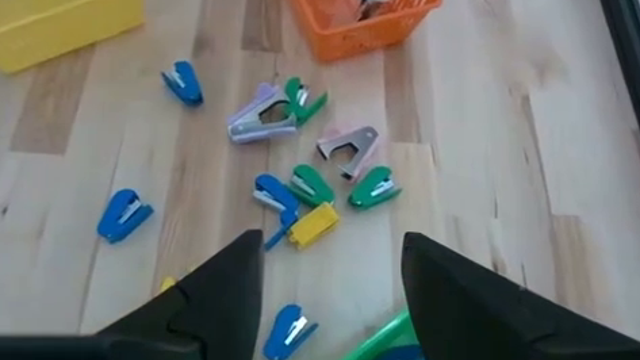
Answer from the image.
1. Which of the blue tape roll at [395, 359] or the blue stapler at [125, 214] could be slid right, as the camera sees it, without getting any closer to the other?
the blue tape roll
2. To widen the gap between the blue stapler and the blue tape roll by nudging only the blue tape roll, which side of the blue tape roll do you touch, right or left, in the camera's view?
left
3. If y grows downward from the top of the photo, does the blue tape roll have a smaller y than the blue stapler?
no
